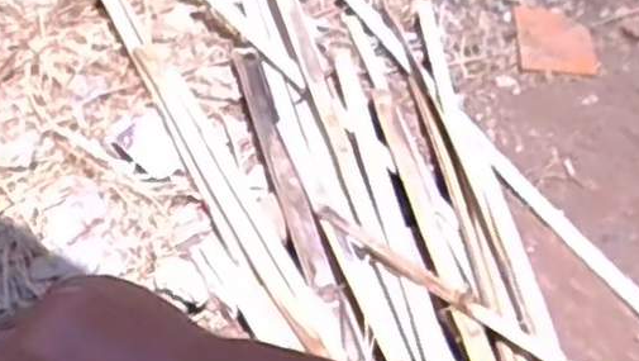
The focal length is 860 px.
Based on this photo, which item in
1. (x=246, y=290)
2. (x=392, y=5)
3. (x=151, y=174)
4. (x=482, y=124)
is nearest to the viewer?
(x=246, y=290)

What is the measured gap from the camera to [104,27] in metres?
1.244

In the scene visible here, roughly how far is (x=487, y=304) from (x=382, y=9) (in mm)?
547

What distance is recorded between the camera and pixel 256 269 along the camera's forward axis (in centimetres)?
100.4

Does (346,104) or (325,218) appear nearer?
(325,218)

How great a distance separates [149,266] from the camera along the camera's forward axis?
1017mm

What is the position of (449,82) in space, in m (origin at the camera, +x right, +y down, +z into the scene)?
(0.194, -0.145, 1.277)

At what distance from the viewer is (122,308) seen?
0.423m

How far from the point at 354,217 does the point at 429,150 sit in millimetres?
194

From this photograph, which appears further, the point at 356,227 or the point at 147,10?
the point at 147,10

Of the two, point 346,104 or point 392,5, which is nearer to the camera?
point 346,104

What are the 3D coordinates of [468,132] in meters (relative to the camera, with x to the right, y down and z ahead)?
(0.210, -0.068, 1.206)

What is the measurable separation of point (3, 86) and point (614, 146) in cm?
86.0

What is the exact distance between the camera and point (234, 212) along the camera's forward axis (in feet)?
3.443

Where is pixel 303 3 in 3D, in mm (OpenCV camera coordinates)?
(-26, -284, 1376)

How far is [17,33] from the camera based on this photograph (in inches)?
48.36

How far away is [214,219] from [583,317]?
18.61 inches

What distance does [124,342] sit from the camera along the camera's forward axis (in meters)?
0.414

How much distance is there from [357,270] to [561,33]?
0.634 metres

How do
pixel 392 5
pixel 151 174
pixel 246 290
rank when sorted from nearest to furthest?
pixel 246 290
pixel 151 174
pixel 392 5

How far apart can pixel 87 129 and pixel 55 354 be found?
2.457 feet

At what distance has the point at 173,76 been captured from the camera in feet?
3.804

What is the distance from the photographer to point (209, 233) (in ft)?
3.479
